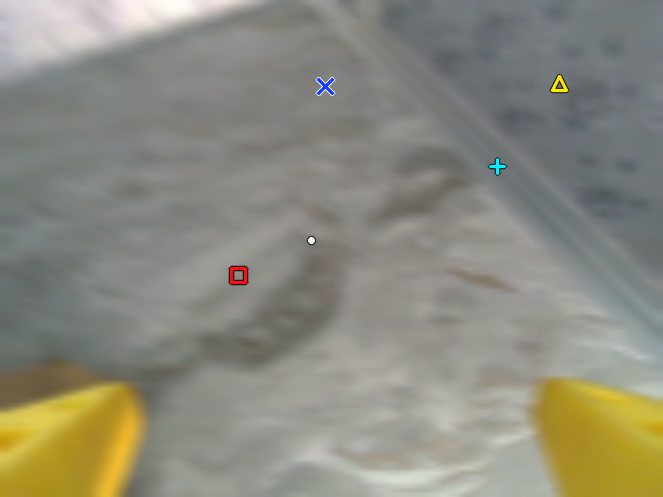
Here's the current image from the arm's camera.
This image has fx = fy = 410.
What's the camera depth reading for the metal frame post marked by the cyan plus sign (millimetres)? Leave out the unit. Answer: 369
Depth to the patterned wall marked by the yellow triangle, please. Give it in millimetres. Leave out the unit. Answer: 330
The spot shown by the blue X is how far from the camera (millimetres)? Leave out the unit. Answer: 404
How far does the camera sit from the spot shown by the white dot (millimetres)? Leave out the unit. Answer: 305
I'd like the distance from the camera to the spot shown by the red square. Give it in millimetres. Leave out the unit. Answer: 293
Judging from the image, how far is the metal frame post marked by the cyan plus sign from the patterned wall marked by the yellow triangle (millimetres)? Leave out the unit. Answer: 81
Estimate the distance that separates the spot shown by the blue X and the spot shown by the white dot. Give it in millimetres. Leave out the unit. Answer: 186
